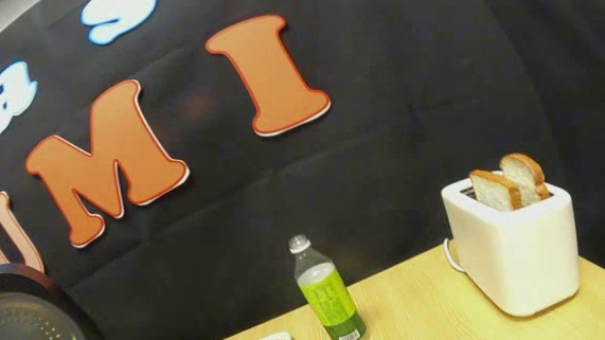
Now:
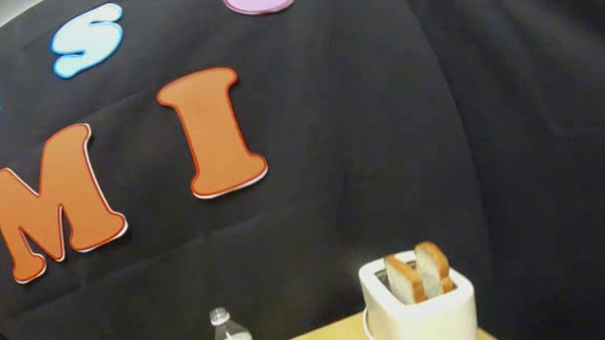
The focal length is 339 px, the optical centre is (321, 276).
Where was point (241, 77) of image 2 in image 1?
[288, 22]
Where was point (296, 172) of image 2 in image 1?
[359, 104]
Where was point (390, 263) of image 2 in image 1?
[478, 176]
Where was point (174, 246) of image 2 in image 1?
[240, 189]
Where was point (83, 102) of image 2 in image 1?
[127, 61]
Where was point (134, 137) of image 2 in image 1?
[185, 87]
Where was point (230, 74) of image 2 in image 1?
[277, 20]
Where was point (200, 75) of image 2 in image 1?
[247, 23]
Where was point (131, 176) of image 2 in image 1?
[187, 123]
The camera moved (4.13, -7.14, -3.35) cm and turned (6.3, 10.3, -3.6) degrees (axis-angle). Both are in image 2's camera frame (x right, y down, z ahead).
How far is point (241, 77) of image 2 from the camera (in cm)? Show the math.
Match in image 1: (288, 22)
Lens distortion: too large to triangulate
Depth ≈ 58.5 cm
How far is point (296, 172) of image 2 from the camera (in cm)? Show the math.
Match in image 1: (359, 104)
Lens distortion: too large to triangulate
Depth ≈ 67.7 cm
